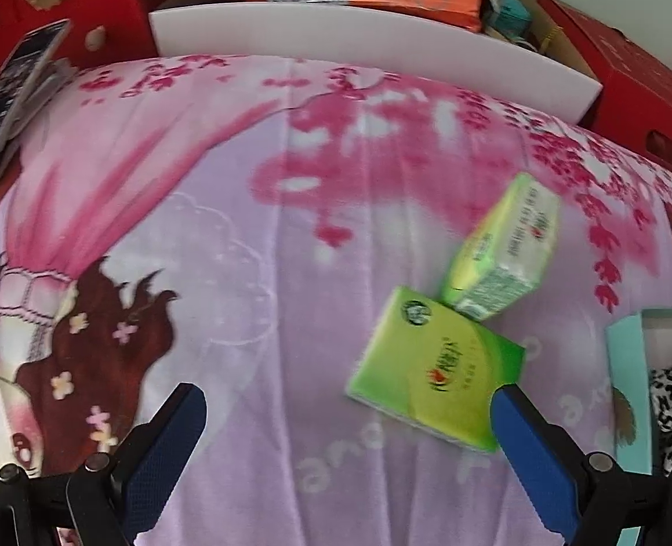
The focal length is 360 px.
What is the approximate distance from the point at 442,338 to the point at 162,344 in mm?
117

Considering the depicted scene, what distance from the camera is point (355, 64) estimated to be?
10.22 inches

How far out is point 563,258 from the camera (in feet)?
0.585

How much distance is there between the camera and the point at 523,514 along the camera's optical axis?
11.7 centimetres

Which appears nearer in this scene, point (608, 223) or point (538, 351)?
point (538, 351)

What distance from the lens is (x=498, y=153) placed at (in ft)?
0.685

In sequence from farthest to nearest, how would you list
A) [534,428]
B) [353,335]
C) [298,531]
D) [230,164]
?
[230,164], [353,335], [298,531], [534,428]

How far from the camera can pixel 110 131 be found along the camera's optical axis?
7.65 inches

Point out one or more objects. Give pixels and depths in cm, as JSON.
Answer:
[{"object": "pink blanket", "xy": [231, 236], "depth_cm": 16.5}]

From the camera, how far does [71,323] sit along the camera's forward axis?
0.455ft

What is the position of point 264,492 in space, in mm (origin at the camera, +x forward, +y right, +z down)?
(117, -29, 85)

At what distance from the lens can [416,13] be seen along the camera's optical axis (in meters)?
0.223

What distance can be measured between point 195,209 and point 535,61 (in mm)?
284

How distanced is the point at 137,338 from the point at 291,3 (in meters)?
0.261

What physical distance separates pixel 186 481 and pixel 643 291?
284mm

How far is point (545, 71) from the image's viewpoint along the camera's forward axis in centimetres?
23.0

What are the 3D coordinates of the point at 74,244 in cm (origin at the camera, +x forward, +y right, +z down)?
(15.7, -14.4, -1.7)

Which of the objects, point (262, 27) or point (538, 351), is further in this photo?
point (262, 27)
